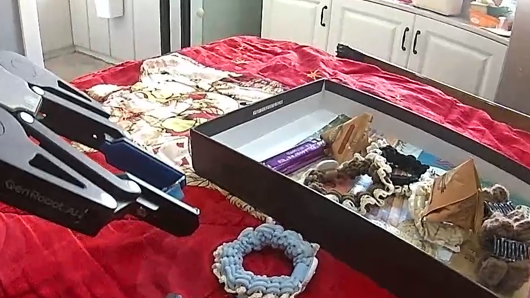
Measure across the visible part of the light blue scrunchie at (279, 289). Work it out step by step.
Real span ≈ 6.4 cm
Edges: (220, 246), (310, 279)
Span in the image = √((310 − 220)² + (279 − 246)²) = 96 px
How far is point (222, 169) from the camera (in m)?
0.321
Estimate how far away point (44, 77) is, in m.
0.221
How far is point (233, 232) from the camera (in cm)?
28.9
